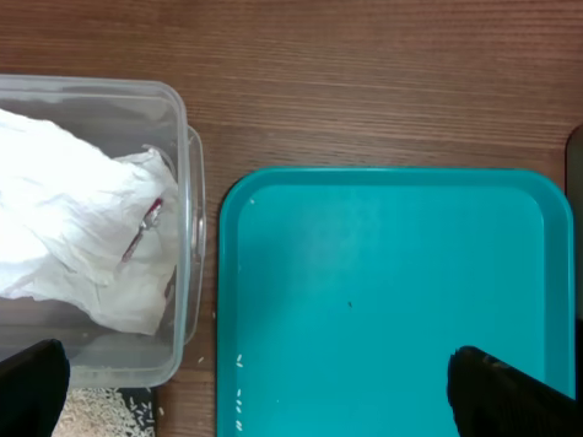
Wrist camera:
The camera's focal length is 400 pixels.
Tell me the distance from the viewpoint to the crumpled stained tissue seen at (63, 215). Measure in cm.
27.8 centimetres or so.
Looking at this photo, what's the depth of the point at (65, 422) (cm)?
The camera is 31.4 centimetres from the point at (65, 422).
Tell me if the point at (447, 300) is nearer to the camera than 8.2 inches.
no
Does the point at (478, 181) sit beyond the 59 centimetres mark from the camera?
no
